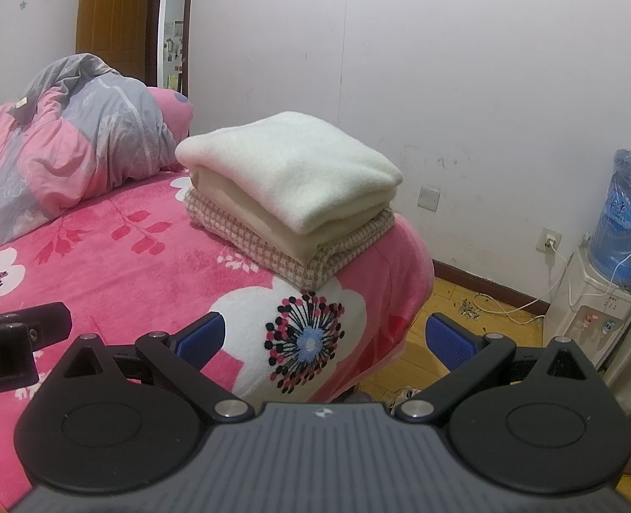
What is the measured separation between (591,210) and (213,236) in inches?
49.31

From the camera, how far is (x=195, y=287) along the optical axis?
39.8 cm

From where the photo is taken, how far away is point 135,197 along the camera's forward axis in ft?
2.165

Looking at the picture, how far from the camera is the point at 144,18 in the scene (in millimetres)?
1844

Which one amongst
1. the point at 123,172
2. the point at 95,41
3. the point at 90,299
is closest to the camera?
the point at 90,299

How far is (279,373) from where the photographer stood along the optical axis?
0.353m

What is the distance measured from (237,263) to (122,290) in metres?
0.177

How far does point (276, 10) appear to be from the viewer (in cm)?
121.6

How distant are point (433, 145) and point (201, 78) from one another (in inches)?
60.20

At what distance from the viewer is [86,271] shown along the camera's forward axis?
412 mm

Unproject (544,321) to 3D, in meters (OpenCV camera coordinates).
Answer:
(0.990, 0.293, 1.086)

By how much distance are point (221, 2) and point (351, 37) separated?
0.969 m

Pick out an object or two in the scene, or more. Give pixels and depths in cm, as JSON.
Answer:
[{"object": "bed", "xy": [107, 261], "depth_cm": 44.0}]

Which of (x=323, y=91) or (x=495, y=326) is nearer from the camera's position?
(x=495, y=326)

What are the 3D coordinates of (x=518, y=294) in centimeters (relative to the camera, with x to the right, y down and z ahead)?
(88.2, 17.5, 117.0)

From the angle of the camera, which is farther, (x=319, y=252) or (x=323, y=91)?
(x=323, y=91)

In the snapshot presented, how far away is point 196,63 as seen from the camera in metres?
1.692

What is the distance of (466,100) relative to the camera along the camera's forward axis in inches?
38.25
